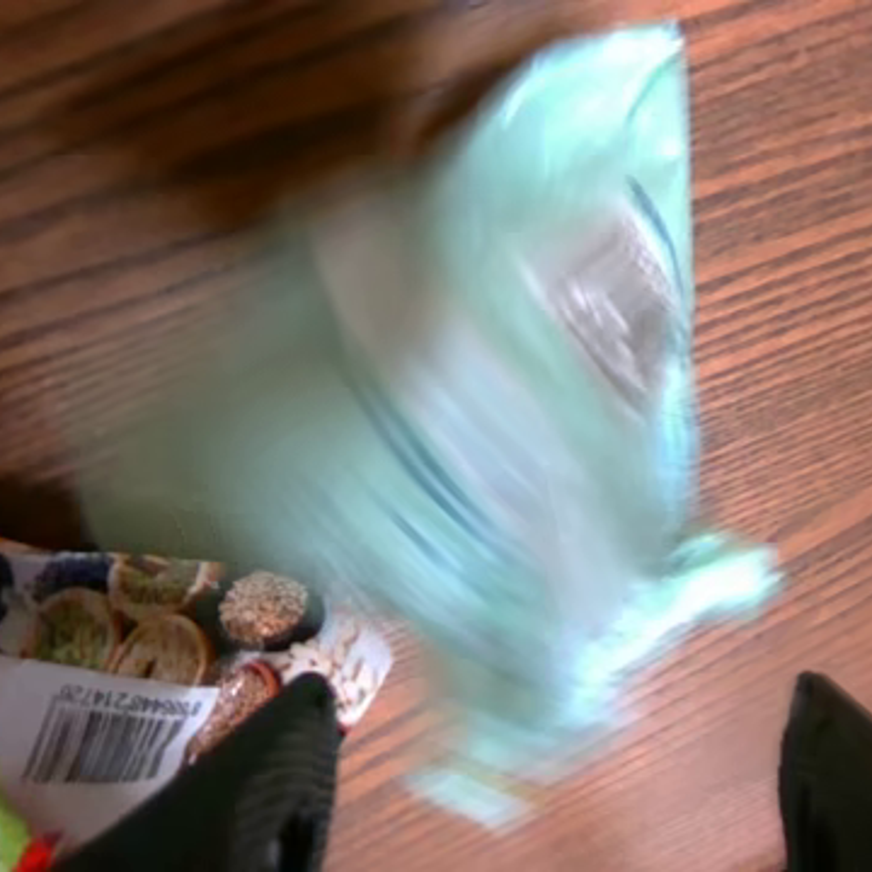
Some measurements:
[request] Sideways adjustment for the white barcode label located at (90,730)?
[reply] Left 7.3 centimeters.
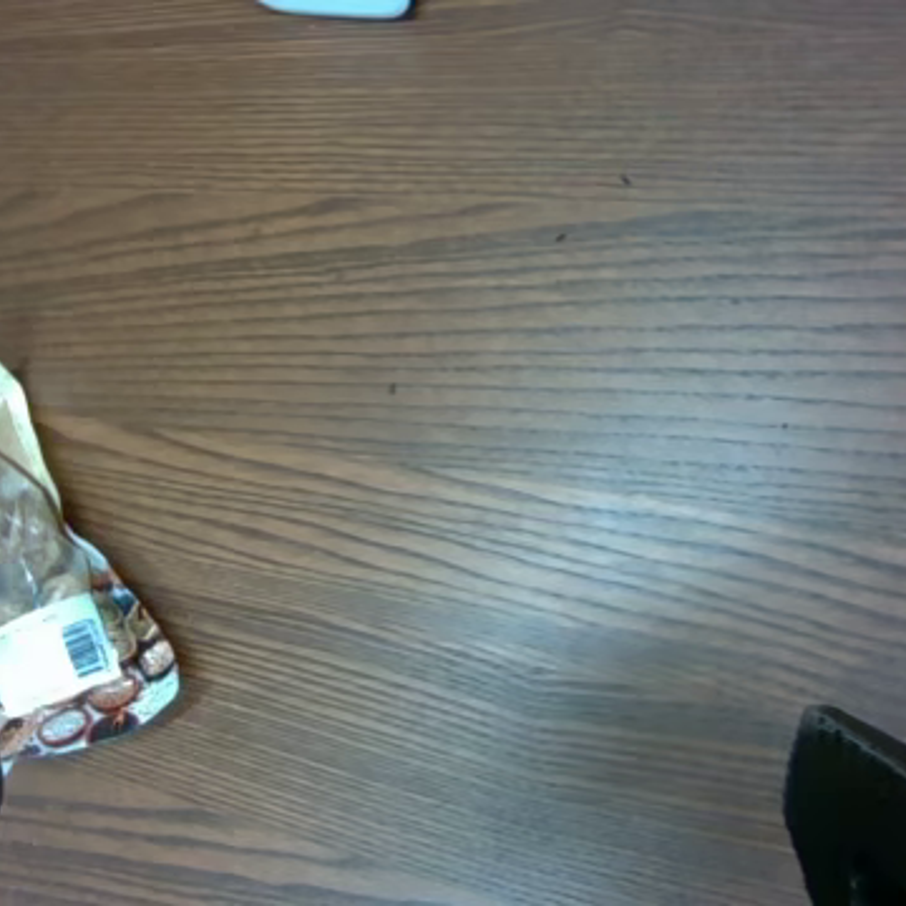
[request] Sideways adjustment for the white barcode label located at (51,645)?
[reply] Left 14.6 centimeters.
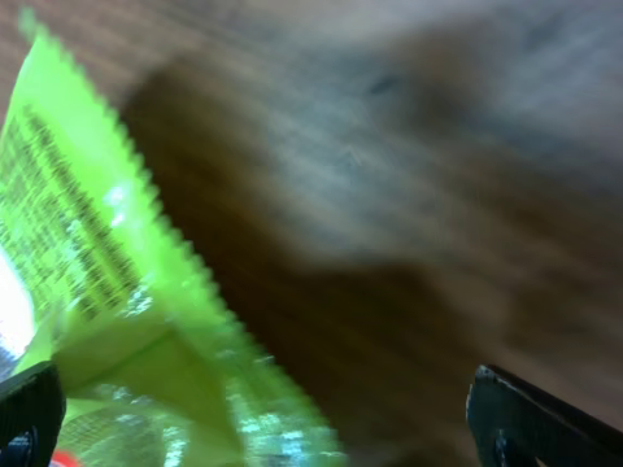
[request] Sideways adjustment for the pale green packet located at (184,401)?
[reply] Left 1.8 centimeters.
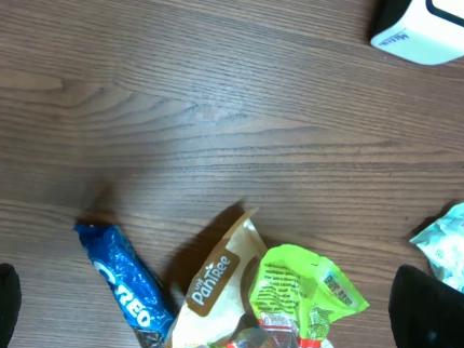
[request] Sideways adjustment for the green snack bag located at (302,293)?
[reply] Right 9.2 centimeters.
